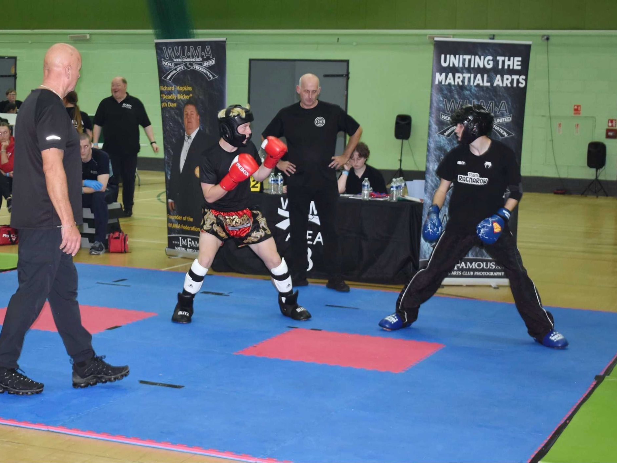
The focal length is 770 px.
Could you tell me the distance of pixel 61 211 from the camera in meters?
3.88

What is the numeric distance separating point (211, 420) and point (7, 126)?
7.33 m

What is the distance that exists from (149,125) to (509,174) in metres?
7.44

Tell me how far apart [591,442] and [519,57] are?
456 cm

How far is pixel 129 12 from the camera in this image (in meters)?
19.6

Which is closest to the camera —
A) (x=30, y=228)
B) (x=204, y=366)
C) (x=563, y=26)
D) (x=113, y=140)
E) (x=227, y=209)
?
(x=30, y=228)

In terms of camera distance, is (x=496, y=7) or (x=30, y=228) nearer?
(x=30, y=228)

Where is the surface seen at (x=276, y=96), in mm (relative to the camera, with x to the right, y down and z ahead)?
(-768, -3279, 18579)

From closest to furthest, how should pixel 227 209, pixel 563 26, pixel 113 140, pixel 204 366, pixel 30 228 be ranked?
pixel 30 228 → pixel 204 366 → pixel 227 209 → pixel 113 140 → pixel 563 26

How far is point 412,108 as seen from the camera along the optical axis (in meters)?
17.7

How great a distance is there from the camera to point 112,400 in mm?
4154

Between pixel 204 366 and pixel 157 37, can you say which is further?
pixel 157 37

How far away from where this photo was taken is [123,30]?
1973 cm

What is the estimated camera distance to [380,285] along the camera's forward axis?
7585 mm

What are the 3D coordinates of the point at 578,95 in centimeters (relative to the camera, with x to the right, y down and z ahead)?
(588, -297, 1668)

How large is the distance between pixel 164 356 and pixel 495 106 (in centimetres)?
414

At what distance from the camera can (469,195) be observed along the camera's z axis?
5.49m

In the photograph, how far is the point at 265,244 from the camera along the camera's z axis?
5.84 m

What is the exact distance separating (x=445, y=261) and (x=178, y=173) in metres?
3.72

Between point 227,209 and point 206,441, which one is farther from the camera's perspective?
point 227,209

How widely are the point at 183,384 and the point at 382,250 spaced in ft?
11.6

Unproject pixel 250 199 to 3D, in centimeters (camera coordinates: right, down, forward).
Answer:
(-45, -25, 588)

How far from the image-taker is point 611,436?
12.4 ft
